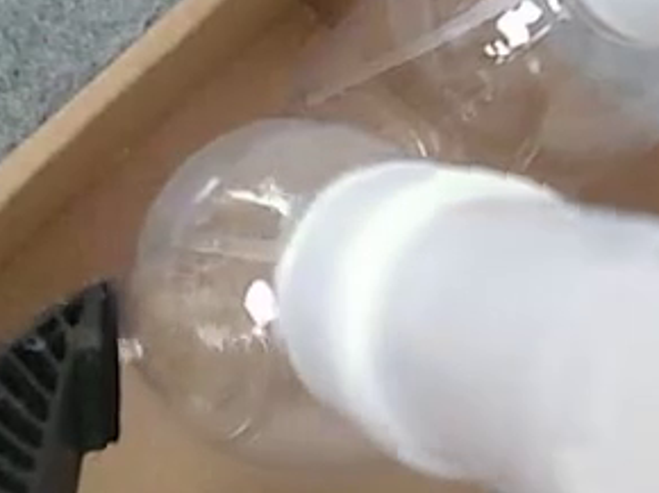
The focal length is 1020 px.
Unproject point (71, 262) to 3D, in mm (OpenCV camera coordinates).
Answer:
(-56, 4, 219)

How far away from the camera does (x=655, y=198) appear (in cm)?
23.8

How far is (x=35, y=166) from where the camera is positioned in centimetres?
16.8

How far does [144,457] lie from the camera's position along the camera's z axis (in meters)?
0.21

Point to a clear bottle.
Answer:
(217, 296)

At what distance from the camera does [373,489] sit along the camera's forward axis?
22.7 cm

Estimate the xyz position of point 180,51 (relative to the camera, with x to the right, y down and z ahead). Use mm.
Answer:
(-28, -36, 187)

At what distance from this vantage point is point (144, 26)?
23.3 cm

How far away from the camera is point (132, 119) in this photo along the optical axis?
0.20 meters

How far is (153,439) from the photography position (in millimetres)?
214

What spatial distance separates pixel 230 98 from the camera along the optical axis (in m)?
0.24
